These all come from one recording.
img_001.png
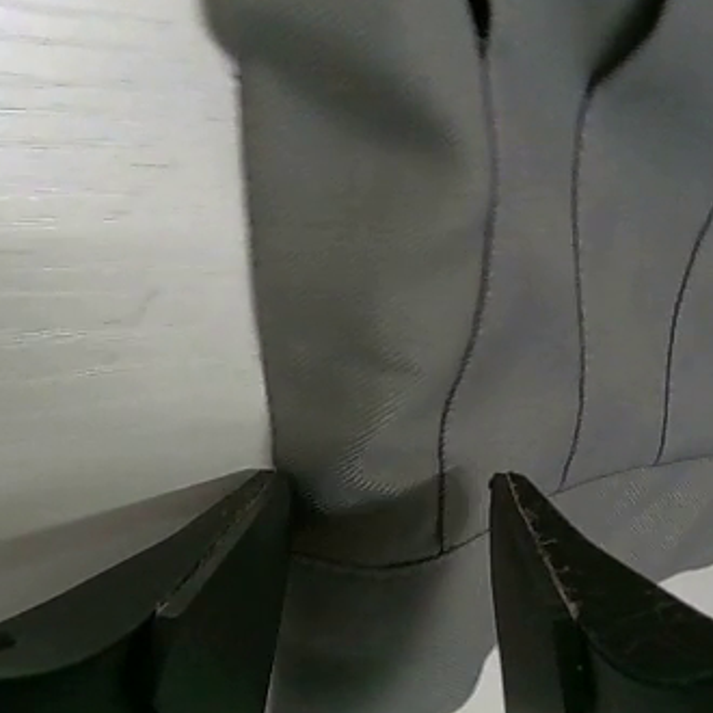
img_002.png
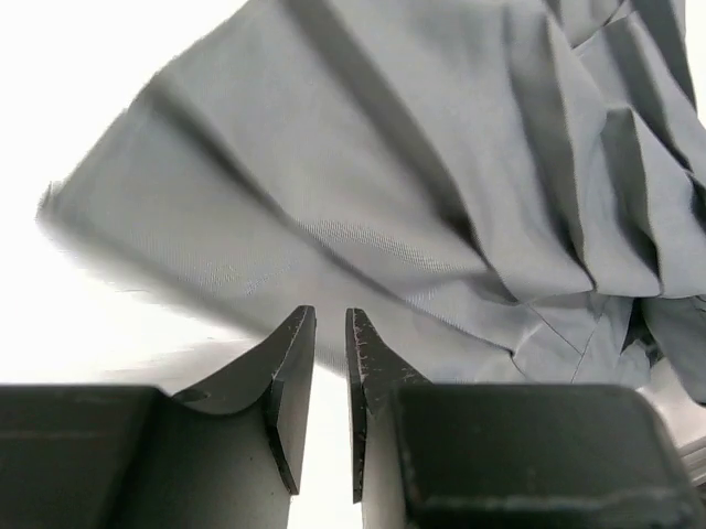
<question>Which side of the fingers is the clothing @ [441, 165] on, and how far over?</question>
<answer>Something like 5.2 cm right.</answer>
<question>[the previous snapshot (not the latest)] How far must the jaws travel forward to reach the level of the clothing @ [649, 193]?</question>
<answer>The clothing @ [649, 193]: 6.7 cm.</answer>
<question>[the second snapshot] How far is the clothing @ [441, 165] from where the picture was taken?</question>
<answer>It's about 21.1 cm away.</answer>
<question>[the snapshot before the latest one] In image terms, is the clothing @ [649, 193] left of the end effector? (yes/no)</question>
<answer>no</answer>
